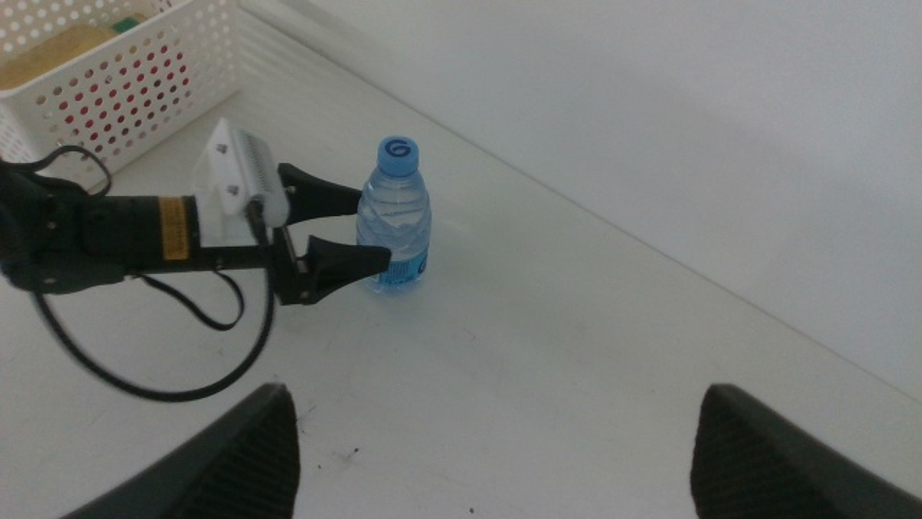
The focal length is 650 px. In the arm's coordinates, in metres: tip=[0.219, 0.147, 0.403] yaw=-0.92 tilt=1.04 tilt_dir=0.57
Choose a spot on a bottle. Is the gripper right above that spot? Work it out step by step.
Bottle: pixel (396, 216)
Where the gripper would land: below the picture
Gap right in the picture ≈ -0.023 m
Gap up in the picture ≈ 0.310 m
Picture right, in the arm's axes = (cos(yaw), sin(yaw)) = (cos(-0.92), sin(-0.92)) = (0.606, -0.796)
Picture up, in the arm's axes = (-sin(yaw), cos(yaw)) = (0.796, 0.606)
Move = gap right × picture right + gap up × picture up = -0.023 × (0.606, -0.796) + 0.310 × (0.796, 0.606) = (0.233, 0.206) m
New position = tip + move = (0.219, 0.147) + (0.233, 0.206) = (0.452, 0.353) m
Length of the move = √(0.233² + 0.206²) = 0.311 m
Lined up (within 0.02 m)? 0.311 ≥ 0.02, so no
